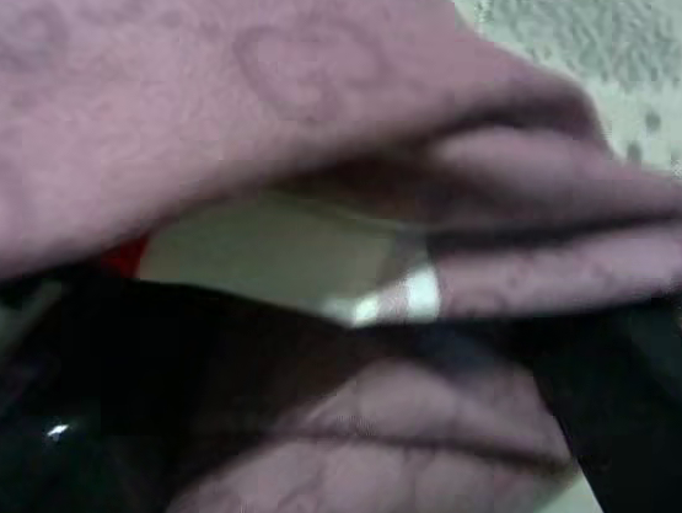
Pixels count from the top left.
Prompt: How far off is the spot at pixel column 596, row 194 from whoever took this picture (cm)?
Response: 6.5 centimeters

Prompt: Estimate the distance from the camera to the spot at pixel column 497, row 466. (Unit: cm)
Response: 8.2 centimeters

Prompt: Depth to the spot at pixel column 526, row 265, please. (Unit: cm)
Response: 6.6 centimeters

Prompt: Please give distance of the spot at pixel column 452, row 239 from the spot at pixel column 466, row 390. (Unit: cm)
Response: 2.6 centimeters

